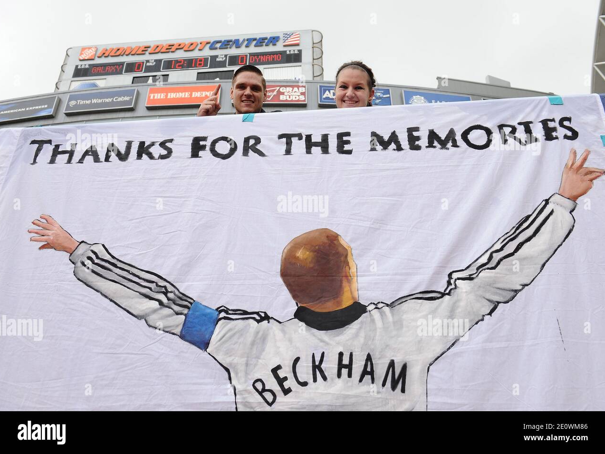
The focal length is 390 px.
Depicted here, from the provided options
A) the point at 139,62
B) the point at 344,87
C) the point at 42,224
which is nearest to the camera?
the point at 42,224

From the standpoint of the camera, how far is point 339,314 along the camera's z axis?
157cm

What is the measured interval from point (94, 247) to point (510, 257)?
6.00 ft

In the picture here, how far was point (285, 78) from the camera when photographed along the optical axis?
19674 mm

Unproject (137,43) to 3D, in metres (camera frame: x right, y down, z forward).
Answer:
(-9.43, -10.52, 22.13)

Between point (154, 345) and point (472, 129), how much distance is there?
1764mm

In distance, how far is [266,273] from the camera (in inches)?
65.7

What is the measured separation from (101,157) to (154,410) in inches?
50.3

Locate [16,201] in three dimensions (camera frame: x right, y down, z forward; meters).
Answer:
(-1.43, -0.13, 1.94)

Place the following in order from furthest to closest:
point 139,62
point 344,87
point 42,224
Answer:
point 139,62 → point 344,87 → point 42,224

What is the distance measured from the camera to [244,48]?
21.0 metres

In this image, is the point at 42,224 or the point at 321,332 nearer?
the point at 321,332

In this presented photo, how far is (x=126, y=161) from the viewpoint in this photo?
6.49ft

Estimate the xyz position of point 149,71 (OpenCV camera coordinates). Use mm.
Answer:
(-8268, -8420, 20975)

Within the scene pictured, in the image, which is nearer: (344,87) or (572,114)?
(572,114)

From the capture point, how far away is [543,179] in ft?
5.65

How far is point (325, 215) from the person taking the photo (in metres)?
1.76

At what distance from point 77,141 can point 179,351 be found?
50.8 inches

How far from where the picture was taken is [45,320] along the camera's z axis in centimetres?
169

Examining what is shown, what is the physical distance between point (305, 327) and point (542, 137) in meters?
1.42

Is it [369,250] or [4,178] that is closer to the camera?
[369,250]

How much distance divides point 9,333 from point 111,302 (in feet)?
1.54
